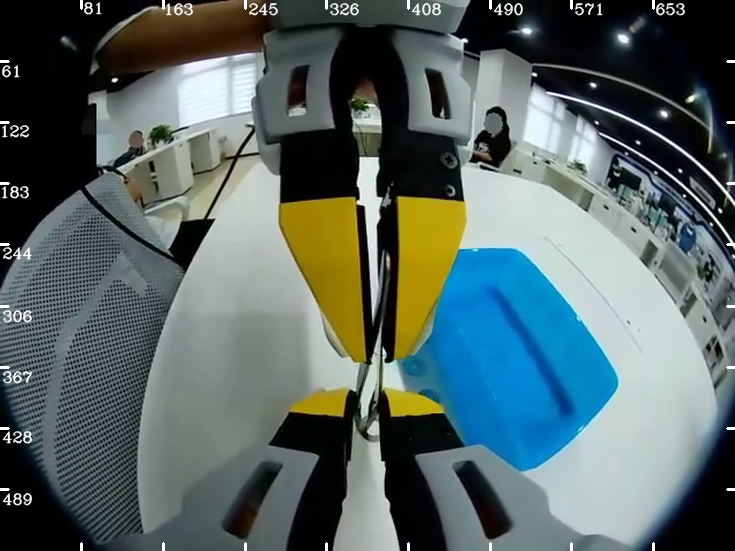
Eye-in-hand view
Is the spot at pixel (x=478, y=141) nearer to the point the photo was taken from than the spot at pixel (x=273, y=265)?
No.
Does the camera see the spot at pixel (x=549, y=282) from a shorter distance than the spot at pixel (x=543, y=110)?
Yes.
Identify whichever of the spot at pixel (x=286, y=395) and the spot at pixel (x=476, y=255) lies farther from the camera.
The spot at pixel (x=476, y=255).
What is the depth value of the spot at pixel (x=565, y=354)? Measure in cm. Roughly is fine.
15 cm.
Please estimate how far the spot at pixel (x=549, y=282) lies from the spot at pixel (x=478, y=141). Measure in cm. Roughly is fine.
239 cm.
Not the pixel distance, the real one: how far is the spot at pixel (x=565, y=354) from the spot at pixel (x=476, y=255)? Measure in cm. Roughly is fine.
12 cm.
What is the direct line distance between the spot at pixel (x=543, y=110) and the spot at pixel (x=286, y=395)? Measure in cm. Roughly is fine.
579 cm.
